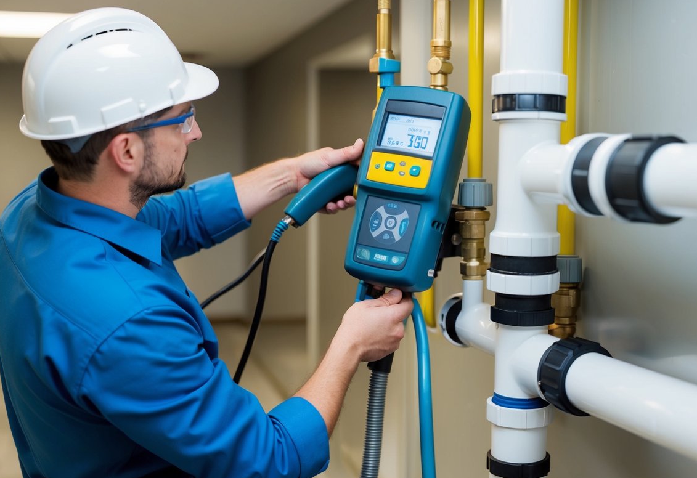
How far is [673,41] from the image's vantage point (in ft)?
2.27

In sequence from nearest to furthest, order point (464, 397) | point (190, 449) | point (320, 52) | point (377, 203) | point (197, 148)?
1. point (190, 449)
2. point (377, 203)
3. point (464, 397)
4. point (320, 52)
5. point (197, 148)

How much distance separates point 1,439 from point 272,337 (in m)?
0.99

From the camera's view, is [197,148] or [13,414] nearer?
[13,414]

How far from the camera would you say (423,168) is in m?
0.83

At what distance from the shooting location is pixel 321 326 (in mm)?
1928

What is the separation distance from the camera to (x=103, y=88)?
768 millimetres

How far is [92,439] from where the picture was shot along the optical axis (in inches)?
30.7

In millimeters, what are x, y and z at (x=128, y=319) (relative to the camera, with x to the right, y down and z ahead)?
(-229, 84, 698)

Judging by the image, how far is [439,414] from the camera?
1209 mm

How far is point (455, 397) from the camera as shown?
45.3 inches

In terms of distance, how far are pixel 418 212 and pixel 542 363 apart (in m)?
0.24

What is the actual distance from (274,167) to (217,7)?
2.48ft

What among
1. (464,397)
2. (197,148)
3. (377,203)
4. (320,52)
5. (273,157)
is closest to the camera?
(377,203)

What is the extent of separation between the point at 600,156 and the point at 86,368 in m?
0.54

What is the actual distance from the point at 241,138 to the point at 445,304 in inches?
93.6

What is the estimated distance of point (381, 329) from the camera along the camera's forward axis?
2.86 feet

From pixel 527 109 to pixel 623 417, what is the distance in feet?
1.02

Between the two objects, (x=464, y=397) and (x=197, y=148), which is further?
(x=197, y=148)

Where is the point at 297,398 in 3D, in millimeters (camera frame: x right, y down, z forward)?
(-62, 195, 821)

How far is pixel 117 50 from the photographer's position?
78cm

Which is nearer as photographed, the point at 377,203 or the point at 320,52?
the point at 377,203

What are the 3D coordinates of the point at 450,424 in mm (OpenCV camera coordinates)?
(176, 321, 1168)
